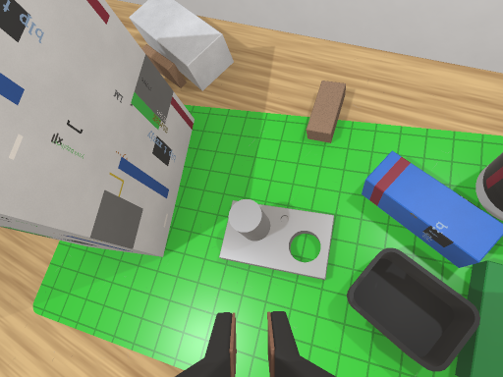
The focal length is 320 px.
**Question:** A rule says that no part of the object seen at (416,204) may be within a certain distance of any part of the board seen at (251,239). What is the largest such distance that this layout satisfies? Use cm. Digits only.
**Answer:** 3.5

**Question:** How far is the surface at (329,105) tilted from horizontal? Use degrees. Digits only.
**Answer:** 0

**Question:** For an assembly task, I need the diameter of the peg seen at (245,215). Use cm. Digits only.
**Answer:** 2.9

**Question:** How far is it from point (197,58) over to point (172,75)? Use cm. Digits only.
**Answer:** 4.4

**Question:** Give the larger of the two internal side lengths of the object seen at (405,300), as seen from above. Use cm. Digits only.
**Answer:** 7.0

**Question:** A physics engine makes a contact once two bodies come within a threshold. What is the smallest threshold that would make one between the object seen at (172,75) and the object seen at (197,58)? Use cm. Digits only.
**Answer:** 0.5

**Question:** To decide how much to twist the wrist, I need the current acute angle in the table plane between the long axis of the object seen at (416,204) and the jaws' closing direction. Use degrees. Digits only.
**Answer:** 46

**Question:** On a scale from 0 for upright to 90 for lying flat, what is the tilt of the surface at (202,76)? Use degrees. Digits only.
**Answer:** 0

